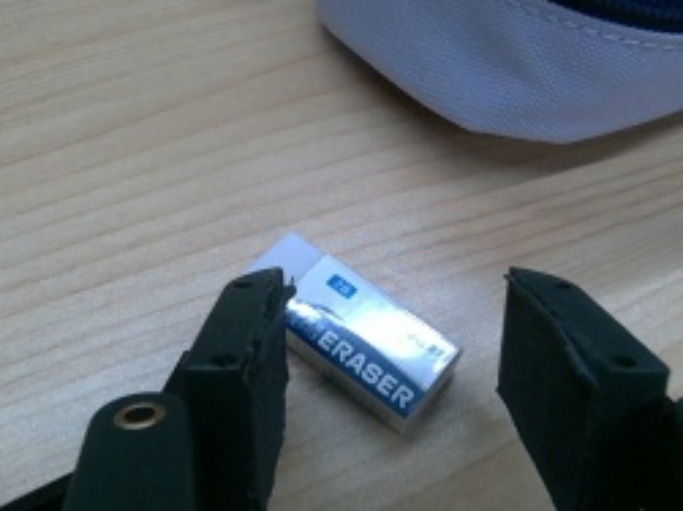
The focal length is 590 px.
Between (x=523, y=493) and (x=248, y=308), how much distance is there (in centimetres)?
6.2

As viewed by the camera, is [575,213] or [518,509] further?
[575,213]

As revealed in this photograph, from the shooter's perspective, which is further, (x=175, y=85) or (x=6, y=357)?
(x=175, y=85)

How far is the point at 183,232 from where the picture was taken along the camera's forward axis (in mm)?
134

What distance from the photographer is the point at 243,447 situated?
71 mm

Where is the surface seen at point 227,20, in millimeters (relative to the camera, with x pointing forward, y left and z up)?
(177, 34, 69)

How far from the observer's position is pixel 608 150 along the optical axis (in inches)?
5.95

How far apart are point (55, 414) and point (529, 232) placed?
10.7 cm

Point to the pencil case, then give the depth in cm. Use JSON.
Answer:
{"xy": [602, 39], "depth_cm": 10.7}

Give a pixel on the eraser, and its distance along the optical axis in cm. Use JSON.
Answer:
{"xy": [360, 349], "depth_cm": 10.7}

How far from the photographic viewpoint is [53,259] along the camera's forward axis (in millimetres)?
130

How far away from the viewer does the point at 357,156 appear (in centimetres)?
14.8

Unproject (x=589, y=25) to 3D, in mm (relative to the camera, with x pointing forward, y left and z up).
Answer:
(106, -44, 41)

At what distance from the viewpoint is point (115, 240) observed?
13.3 cm

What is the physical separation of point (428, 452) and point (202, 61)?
0.12 metres

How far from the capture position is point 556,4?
107 millimetres

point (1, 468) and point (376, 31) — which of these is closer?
point (1, 468)

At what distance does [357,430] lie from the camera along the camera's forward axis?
0.362 feet

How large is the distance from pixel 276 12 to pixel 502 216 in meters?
0.09
